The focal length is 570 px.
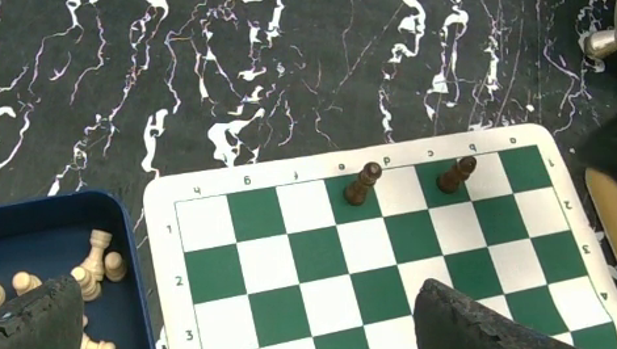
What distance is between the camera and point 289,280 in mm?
388

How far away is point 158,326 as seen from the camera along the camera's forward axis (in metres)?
0.356

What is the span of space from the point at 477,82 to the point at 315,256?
215mm

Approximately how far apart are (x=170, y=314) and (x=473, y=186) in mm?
249

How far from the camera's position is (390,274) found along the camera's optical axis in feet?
1.331

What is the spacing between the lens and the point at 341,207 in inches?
16.52

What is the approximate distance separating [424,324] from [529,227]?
1.103 feet

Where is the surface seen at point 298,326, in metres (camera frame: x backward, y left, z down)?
(-0.376, 0.007, 0.102)

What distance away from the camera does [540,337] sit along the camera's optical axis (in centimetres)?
10.3

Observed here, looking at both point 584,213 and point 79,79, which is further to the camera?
point 584,213

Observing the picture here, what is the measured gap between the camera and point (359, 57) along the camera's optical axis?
1.580 feet

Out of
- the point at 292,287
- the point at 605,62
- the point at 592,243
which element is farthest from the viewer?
the point at 605,62

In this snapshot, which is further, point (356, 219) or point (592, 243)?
point (592, 243)

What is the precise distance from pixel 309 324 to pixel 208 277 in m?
0.075

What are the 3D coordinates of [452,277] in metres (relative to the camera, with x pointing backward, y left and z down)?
(-0.416, -0.103, 0.075)

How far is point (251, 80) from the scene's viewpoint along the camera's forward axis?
1.474 ft

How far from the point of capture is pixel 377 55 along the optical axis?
486 mm

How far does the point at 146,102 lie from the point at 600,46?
0.386m

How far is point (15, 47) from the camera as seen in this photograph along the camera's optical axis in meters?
0.416

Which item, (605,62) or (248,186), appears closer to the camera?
(248,186)

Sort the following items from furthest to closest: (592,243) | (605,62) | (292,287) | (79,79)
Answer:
(605,62) → (592,243) → (79,79) → (292,287)

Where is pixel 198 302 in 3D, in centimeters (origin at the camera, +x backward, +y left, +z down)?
(-36.8, 7.3, 8.5)

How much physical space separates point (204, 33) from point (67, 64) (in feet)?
0.357
